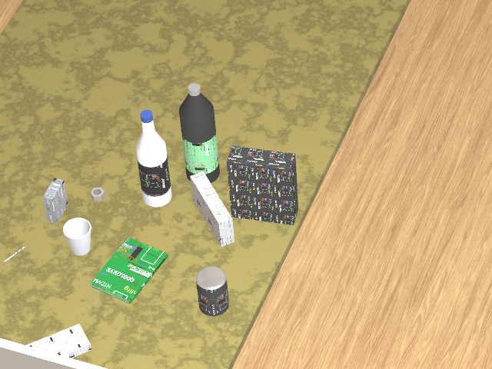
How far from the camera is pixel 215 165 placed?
16.446 ft

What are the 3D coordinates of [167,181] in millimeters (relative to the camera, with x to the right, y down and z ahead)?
(-201, -9, 4950)

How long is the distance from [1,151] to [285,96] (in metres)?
0.776

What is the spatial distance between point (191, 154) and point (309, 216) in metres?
1.251

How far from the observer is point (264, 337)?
5.832 metres

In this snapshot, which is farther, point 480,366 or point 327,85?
point 480,366

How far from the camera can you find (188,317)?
4.743 metres

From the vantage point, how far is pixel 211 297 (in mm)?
4680

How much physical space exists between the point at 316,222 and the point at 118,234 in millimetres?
1311

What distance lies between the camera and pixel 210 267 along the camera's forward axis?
15.429ft

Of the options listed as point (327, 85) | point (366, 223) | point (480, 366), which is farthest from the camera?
point (366, 223)

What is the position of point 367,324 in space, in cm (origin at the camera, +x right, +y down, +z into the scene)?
(36.4, 41.9, 584.4)

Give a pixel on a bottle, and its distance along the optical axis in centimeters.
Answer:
(153,164), 487.8 centimeters

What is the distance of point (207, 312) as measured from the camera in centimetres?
472.9

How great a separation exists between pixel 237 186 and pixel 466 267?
1332 millimetres

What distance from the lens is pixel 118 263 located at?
4859 millimetres

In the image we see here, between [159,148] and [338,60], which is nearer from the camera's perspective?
[159,148]

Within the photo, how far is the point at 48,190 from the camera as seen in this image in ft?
16.179
